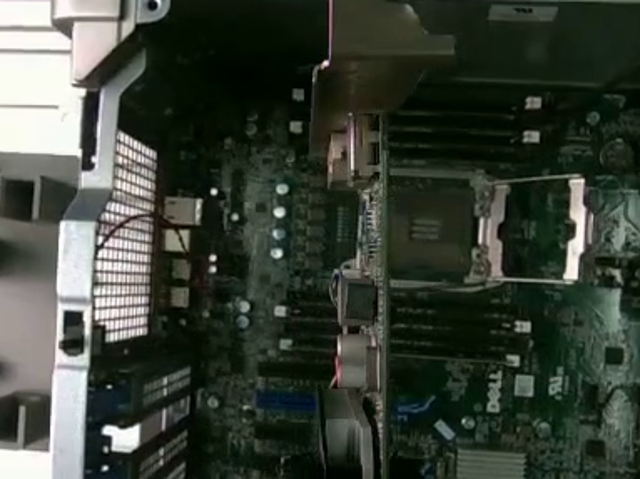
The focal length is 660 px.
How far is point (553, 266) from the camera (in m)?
0.407
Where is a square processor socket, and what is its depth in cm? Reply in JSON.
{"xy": [430, 222], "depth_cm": 41.5}
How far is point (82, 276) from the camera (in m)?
0.286
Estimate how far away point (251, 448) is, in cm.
43.1
